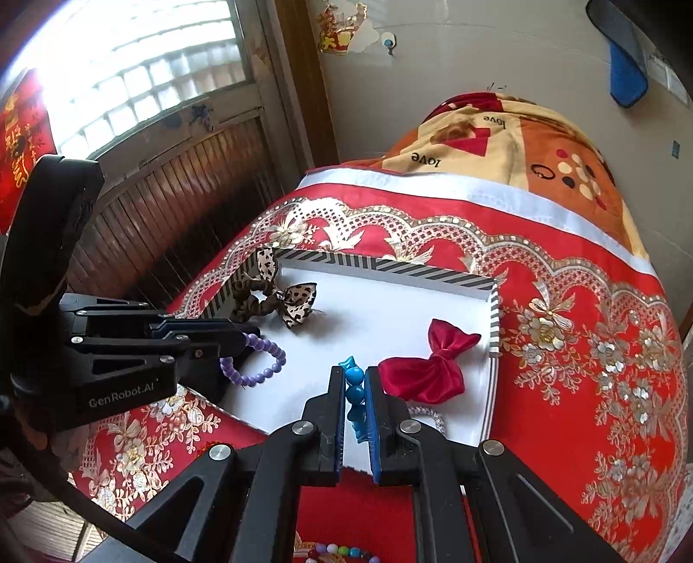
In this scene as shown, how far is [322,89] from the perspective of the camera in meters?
0.652

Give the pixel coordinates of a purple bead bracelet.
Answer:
[255,360]

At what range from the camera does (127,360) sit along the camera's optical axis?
0.274ft

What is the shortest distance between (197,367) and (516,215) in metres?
0.451

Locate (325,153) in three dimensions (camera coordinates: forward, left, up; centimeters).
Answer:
(77.4, 6.7, 40.6)

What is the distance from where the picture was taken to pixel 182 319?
0.148m

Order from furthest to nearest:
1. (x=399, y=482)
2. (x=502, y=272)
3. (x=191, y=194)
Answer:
(x=191, y=194)
(x=502, y=272)
(x=399, y=482)

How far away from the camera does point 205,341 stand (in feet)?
0.465

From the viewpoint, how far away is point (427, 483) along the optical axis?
4.7cm

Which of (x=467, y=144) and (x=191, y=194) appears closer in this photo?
(x=467, y=144)

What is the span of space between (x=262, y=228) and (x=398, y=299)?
308 mm

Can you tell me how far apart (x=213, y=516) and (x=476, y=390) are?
9.52 inches

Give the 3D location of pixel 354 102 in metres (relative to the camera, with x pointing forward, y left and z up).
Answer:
(0.657, -0.022, 0.527)

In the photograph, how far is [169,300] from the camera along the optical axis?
497 millimetres

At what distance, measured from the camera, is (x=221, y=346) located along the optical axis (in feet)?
0.498

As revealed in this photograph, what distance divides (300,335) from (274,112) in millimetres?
616

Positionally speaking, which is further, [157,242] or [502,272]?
[157,242]

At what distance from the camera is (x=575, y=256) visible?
273 millimetres
